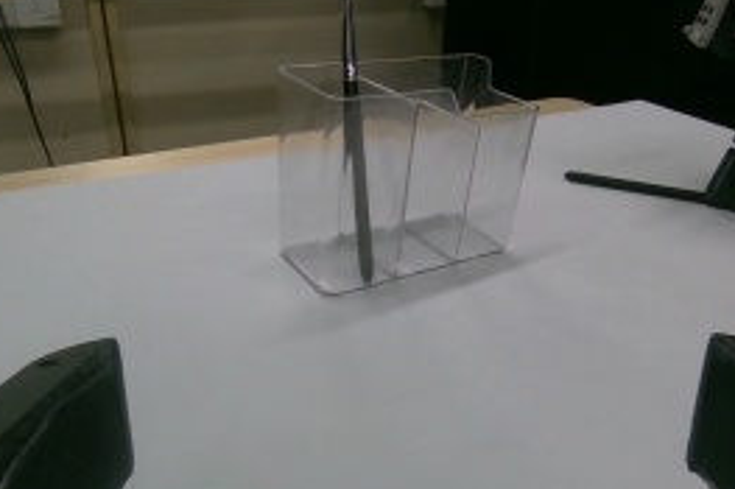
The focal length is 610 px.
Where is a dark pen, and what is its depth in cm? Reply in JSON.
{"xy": [356, 138], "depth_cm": 26.6}
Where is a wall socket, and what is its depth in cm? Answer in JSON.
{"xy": [29, 12], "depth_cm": 120.3}
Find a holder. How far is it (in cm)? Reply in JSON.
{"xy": [445, 127], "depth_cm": 28.9}
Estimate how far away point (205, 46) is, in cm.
145.4
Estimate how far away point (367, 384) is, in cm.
25.9
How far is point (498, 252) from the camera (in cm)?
36.4
